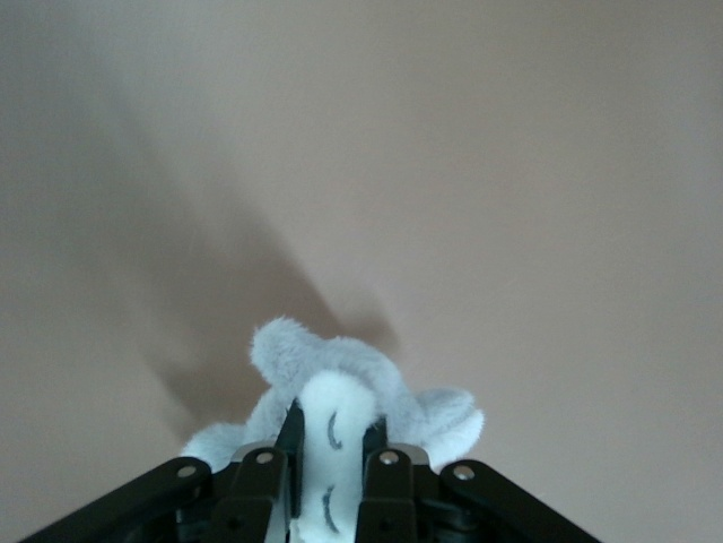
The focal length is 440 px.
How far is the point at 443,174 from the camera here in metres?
0.238

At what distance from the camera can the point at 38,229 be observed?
0.186 m

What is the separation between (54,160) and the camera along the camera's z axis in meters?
0.184

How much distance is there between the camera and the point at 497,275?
0.257 metres

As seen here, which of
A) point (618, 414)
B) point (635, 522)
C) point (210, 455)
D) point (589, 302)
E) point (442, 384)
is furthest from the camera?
point (635, 522)

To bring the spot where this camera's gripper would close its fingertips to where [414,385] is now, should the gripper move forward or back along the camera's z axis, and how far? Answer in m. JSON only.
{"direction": "forward", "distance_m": 0.087}

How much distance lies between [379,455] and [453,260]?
148 mm

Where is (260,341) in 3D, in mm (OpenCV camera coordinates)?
(-44, 27, 186)

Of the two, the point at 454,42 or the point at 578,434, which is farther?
the point at 578,434

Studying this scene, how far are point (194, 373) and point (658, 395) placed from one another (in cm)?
31.3

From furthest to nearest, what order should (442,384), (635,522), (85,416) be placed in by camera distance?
1. (635,522)
2. (442,384)
3. (85,416)

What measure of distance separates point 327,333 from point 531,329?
0.129m

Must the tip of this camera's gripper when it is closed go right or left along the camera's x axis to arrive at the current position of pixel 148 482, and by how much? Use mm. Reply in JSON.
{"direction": "left", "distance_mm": 42}

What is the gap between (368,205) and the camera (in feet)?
0.748

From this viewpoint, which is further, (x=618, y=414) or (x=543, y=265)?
(x=618, y=414)

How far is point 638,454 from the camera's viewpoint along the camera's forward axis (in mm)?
315

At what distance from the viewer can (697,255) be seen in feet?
0.997

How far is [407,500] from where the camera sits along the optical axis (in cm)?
9.4

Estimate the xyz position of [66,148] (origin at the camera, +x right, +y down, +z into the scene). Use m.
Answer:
(-0.127, -0.054, 0.185)

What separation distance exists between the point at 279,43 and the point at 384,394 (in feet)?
0.542

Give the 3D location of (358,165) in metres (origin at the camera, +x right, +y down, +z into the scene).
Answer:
(-0.003, -0.056, 0.223)

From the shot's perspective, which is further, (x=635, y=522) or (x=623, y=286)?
(x=635, y=522)

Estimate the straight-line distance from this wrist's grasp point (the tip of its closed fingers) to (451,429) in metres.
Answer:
0.044

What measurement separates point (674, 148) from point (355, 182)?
0.718ft

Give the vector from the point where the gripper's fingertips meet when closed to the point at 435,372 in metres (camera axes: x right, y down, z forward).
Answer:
(0.051, -0.006, 0.090)

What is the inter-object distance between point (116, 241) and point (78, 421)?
0.281 feet

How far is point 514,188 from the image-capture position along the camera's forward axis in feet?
0.829
